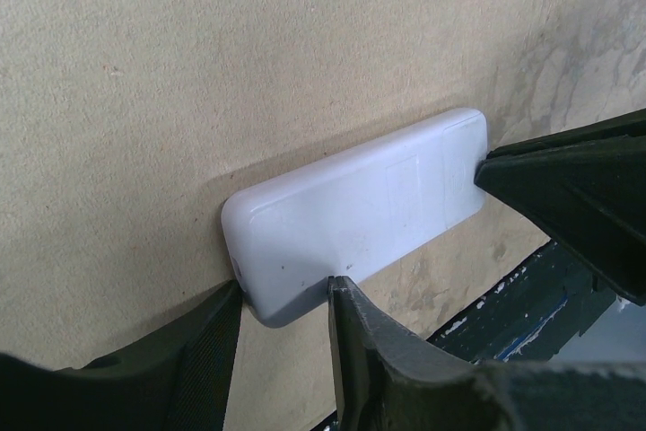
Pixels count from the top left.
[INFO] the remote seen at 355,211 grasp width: 53 millimeters.
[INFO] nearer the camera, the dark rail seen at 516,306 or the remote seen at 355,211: The remote.
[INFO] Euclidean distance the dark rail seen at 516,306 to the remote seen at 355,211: 194 millimeters.
